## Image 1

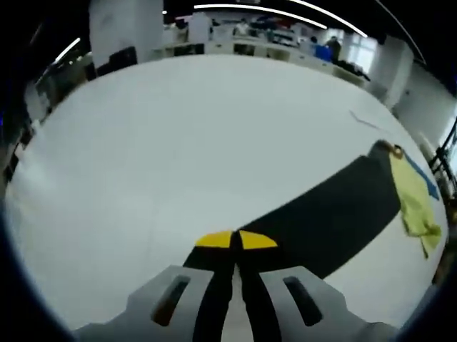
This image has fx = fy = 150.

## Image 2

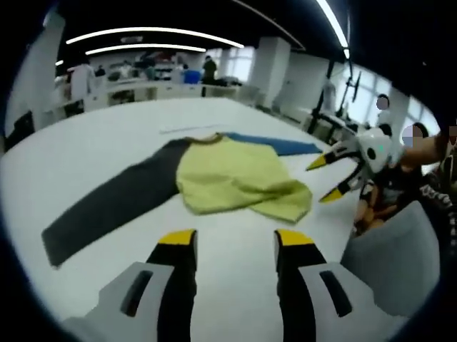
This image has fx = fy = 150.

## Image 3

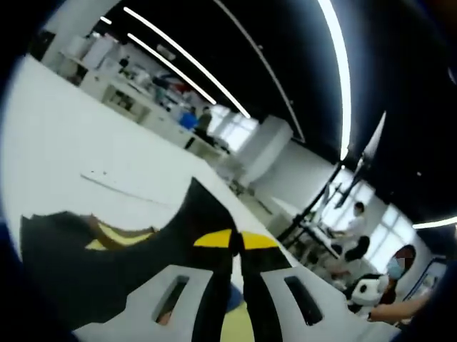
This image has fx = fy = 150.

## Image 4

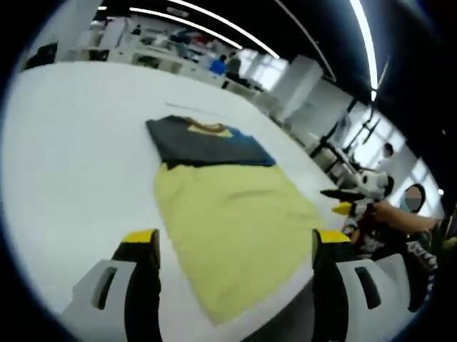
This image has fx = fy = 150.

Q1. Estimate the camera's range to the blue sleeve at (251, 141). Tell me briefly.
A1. The blue sleeve at (251, 141) lies at roughly 482 mm from the camera.

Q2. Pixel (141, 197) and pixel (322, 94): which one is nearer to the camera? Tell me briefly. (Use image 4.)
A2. Out of pixel (141, 197) and pixel (322, 94), closest to the camera is pixel (141, 197).

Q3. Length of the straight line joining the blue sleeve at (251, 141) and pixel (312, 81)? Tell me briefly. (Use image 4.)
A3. Between the blue sleeve at (251, 141) and pixel (312, 81), the distance is 4568 mm.

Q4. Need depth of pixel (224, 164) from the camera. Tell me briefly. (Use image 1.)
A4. Seen from the camera, pixel (224, 164) lies at a depth of 178 mm.

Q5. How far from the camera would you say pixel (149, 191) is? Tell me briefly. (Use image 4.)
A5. Pixel (149, 191) is at a depth of 184 mm.

